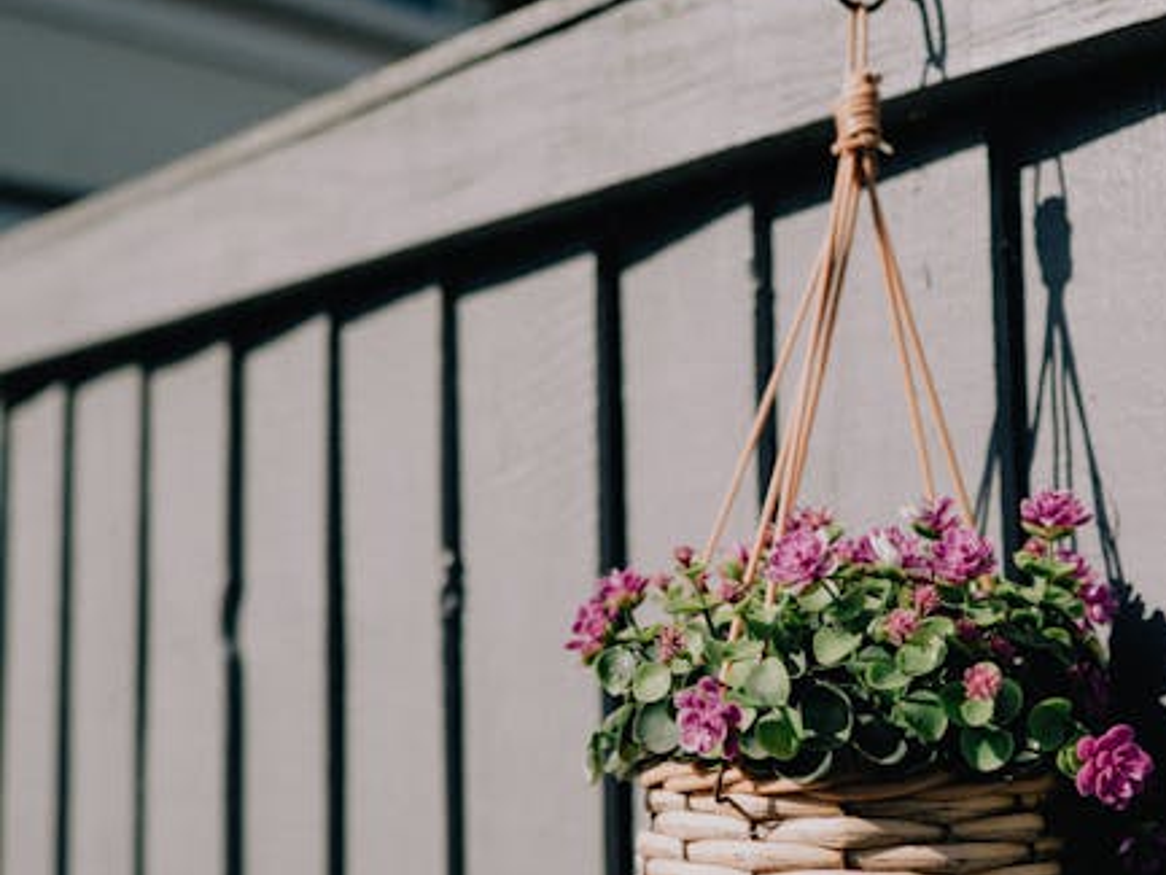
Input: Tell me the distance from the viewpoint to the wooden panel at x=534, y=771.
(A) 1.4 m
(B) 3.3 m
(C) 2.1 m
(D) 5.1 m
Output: (A) 1.4 m
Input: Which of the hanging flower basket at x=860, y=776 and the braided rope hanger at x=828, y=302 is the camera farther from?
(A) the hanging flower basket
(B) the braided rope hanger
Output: (B) the braided rope hanger
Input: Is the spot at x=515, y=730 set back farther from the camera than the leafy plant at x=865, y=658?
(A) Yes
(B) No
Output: (A) Yes
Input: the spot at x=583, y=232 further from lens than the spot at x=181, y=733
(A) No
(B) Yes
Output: (A) No
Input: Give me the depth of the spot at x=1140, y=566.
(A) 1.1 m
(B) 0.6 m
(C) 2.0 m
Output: (A) 1.1 m
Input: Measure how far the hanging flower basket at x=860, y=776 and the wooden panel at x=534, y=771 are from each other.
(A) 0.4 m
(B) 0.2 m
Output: (A) 0.4 m
